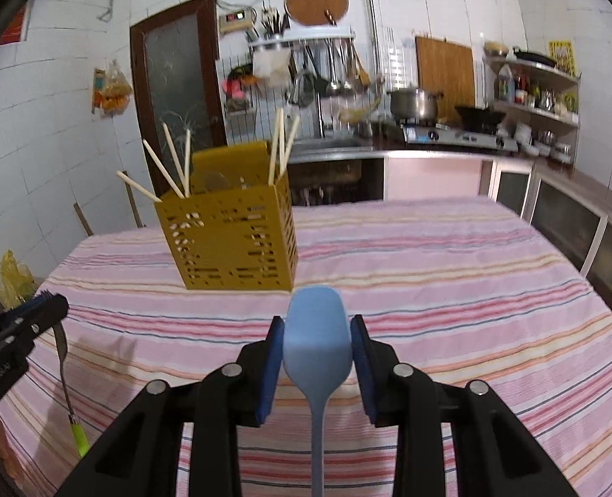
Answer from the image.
the depth at point (469, 307)? Report lengths in cm. Digits only. -> 23.3
From this vantage point, how far off is point (177, 71)? Report lengths in cm. Digits only. -> 120.7
Guess how far point (427, 187) is from the lens. Report lengths in cm. Digits only. -> 108.2
Quick one: point (473, 178) or point (324, 230), which is farther out from the camera? -> point (473, 178)
how far away is point (353, 335) from the camera in this shot
Report lengths in cm. Digits only. -> 10.5
How far is point (308, 255) from me, looking through this camera? Report lengths in cm. Digits only. -> 35.8
